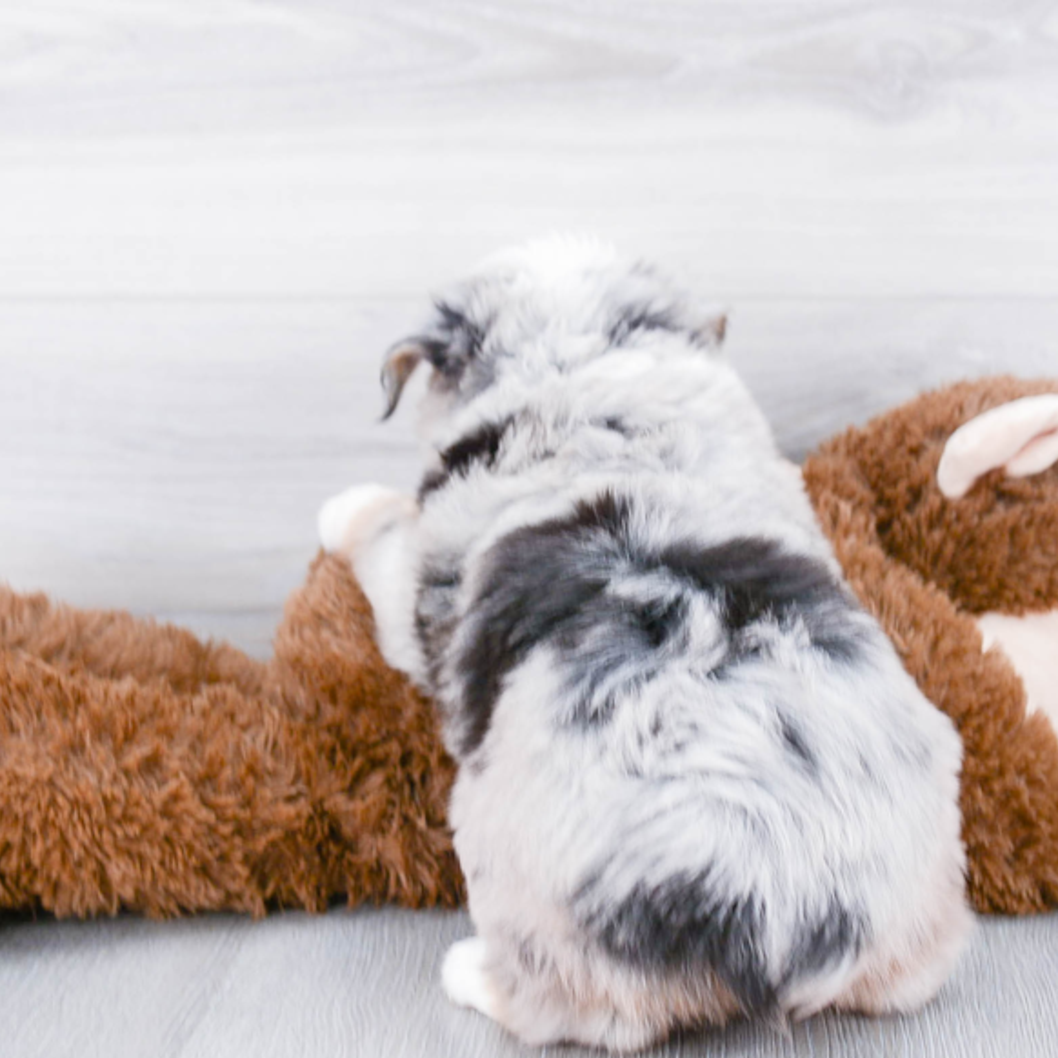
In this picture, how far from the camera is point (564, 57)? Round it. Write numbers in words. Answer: Sixty-six centimetres
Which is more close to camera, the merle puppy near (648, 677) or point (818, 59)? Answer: The merle puppy near (648, 677)
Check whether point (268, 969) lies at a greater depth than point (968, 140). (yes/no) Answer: No
